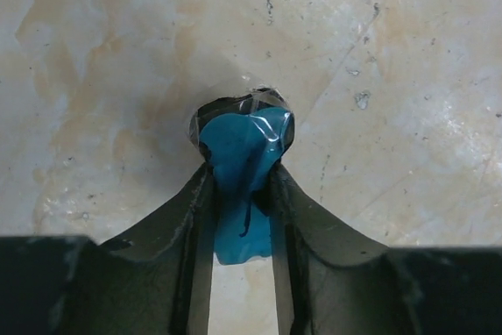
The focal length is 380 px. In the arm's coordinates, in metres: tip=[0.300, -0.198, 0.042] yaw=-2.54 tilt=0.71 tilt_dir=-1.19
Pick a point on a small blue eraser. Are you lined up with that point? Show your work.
Small blue eraser: pixel (243, 144)
Going straight down, the gripper lands at: (242, 173)
Error right in the image ≈ -0.004 m
Error up in the image ≈ 0.016 m
Image right, in the arm's axes = (cos(yaw), sin(yaw)) = (cos(-2.54), sin(-2.54)) = (-0.824, -0.566)
Image up, in the arm's axes = (-sin(yaw), cos(yaw)) = (0.566, -0.824)
Move = error right × image right + error up × image up = -0.004 × (-0.824, -0.566) + 0.016 × (0.566, -0.824) = (0.012, -0.011) m
Target = tip + move = (0.300, -0.198) + (0.012, -0.011) = (0.312, -0.209) m
Distance to move = √(0.012² + (-0.011)²) = 0.016 m
Lined up (within 0.02 m)? 0.016 < 0.02, so yes
